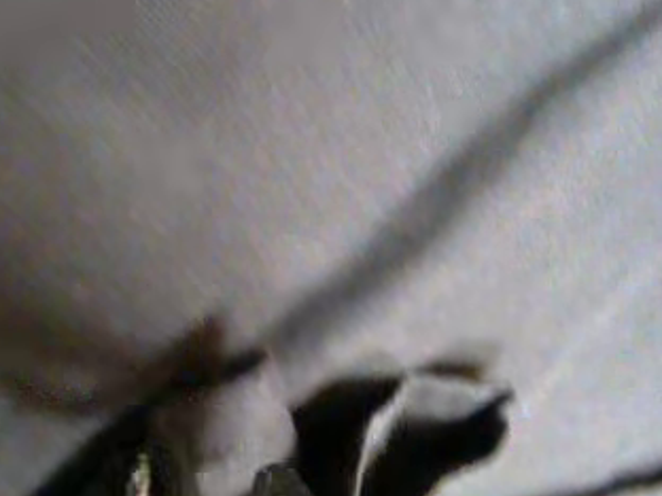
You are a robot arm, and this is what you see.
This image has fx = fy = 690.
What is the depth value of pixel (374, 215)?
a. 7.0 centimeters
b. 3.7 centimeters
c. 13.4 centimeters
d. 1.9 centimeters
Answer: c
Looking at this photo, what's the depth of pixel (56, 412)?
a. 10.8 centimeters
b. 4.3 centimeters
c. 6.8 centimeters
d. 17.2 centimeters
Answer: a
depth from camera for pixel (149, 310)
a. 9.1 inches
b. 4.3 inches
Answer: b
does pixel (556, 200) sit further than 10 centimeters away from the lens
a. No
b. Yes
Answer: b
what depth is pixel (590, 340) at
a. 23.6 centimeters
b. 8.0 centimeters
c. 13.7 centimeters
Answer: a
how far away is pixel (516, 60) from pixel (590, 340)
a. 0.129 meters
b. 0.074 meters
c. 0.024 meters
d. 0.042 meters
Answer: a
